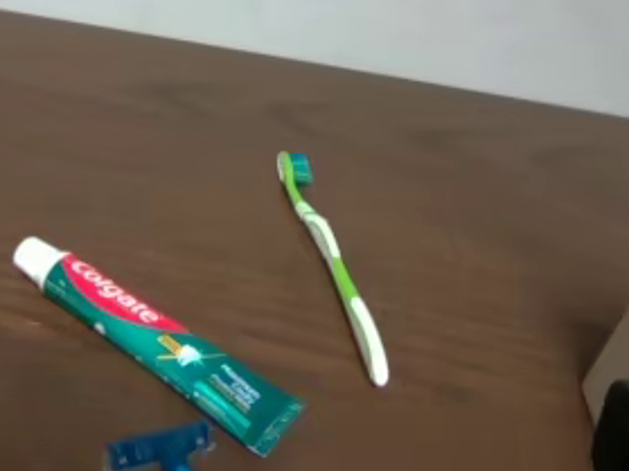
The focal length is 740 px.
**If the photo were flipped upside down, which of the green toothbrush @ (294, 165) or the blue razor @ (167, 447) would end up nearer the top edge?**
the blue razor

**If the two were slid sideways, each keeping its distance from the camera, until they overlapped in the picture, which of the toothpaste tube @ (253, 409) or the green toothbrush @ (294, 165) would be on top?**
the toothpaste tube

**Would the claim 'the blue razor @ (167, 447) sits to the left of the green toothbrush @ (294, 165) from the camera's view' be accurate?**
yes

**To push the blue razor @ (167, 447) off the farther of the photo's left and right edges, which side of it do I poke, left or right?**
left

